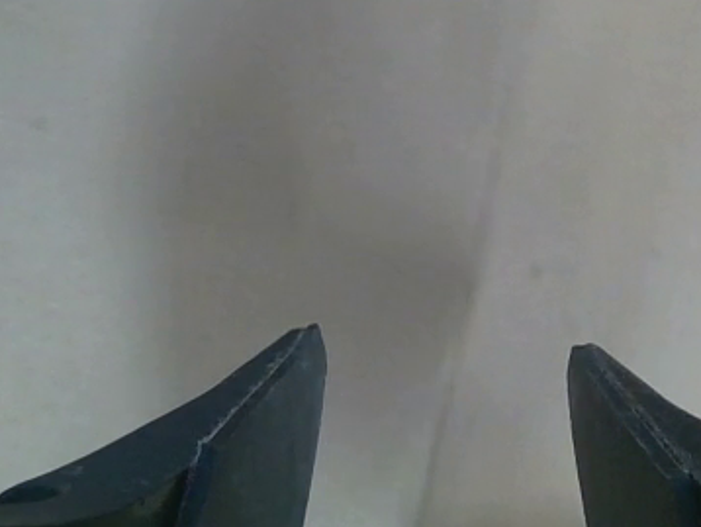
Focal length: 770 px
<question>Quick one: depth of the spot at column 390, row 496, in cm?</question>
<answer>19.2 centimeters</answer>
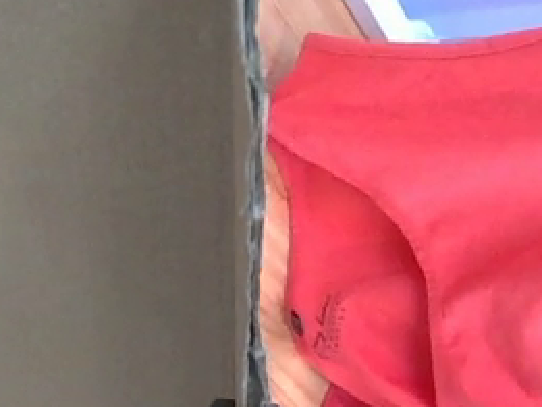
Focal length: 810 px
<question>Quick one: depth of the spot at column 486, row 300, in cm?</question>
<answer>47.2 centimeters</answer>
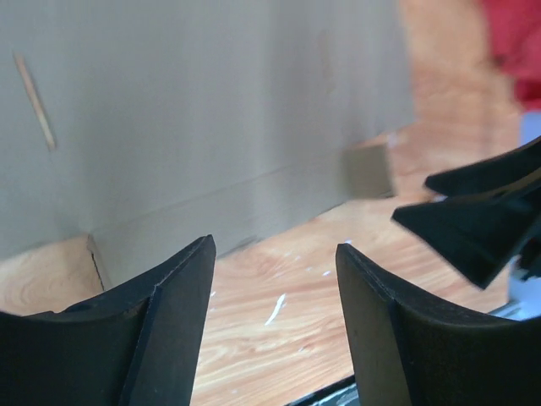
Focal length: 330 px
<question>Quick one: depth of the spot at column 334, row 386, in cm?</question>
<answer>39.2 centimeters</answer>
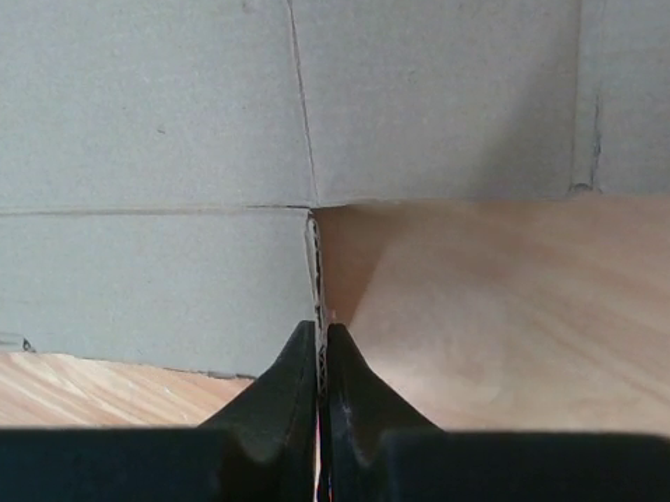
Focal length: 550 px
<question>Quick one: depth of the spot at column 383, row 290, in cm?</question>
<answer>15.8 centimeters</answer>
